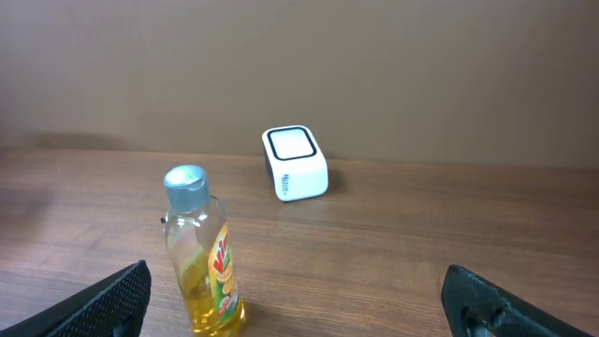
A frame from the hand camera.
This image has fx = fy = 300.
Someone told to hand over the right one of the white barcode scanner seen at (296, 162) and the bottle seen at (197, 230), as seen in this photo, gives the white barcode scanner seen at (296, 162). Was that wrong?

No.

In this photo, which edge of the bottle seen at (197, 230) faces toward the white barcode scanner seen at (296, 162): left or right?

Right.

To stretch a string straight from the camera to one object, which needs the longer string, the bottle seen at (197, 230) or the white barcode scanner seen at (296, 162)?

The white barcode scanner.

